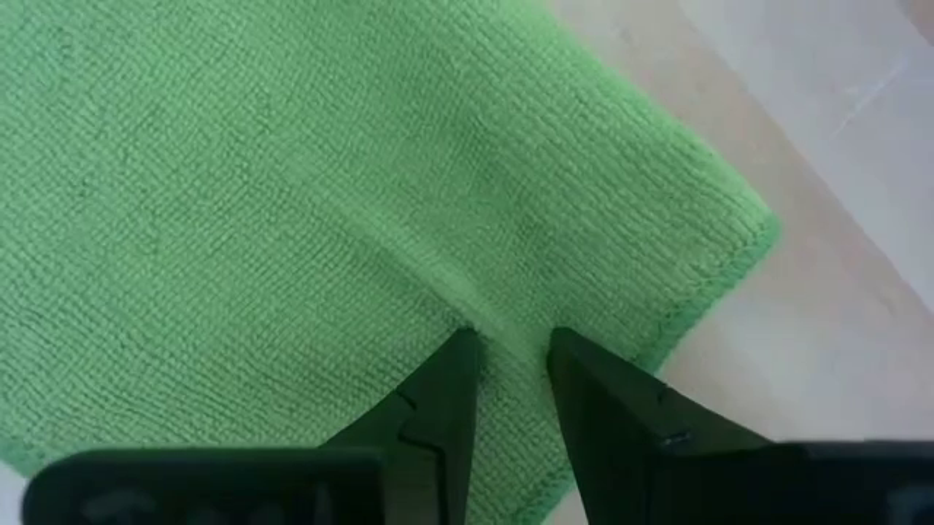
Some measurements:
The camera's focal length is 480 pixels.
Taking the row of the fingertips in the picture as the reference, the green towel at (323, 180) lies above it.
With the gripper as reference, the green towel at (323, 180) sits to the left.
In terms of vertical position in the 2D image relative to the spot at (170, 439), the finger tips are further up.
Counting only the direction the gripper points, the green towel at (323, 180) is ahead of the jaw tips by 0.6 in.
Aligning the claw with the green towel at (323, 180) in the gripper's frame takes 1.8 in to the left and 1.4 in up.
